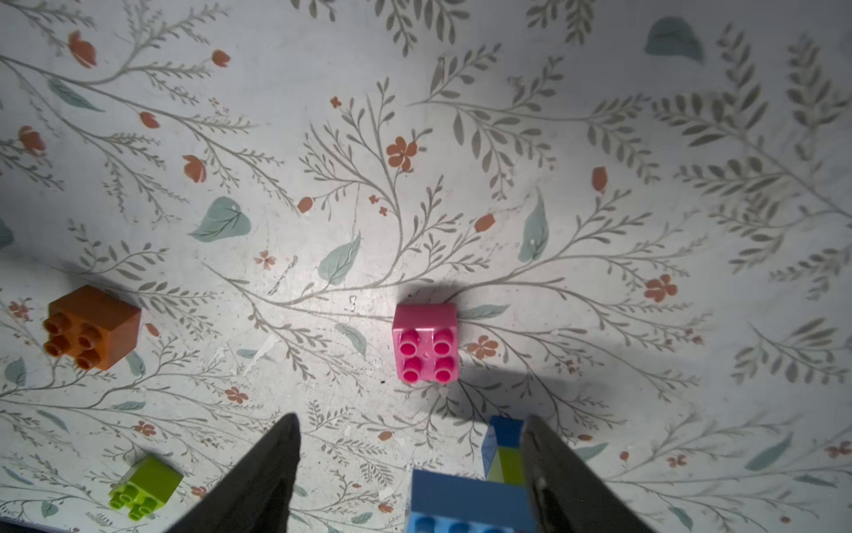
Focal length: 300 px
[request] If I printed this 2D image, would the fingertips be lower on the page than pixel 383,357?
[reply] Yes.
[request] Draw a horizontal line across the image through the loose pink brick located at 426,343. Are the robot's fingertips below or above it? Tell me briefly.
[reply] In the image, the robot's fingertips are below the loose pink brick located at 426,343.
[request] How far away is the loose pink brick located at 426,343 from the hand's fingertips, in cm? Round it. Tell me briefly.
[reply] The separation between the fingertips and the loose pink brick located at 426,343 measures 5 cm.
